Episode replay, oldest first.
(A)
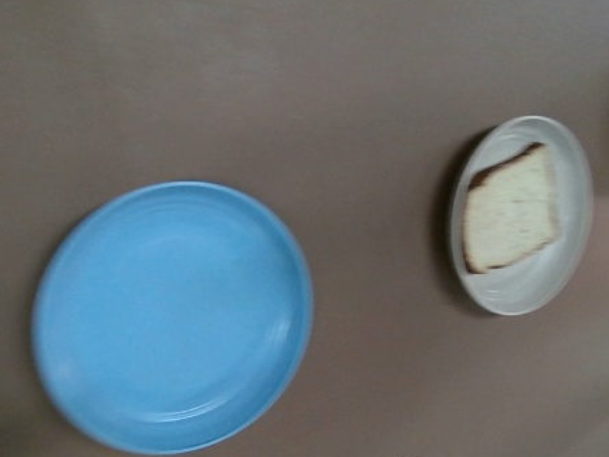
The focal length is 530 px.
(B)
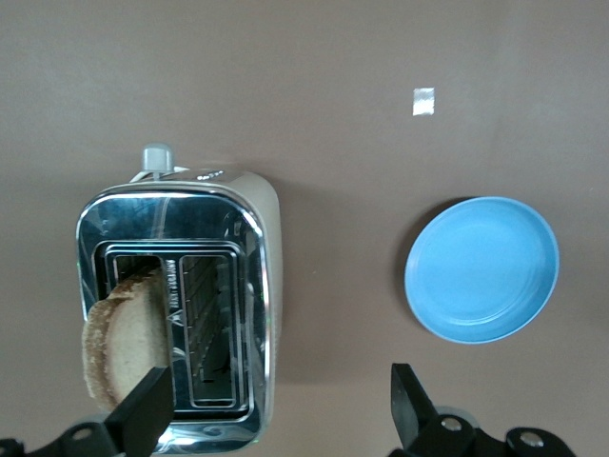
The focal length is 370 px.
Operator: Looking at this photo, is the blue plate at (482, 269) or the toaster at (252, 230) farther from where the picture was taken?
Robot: The blue plate
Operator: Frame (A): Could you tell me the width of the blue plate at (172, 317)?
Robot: About 20.4 cm
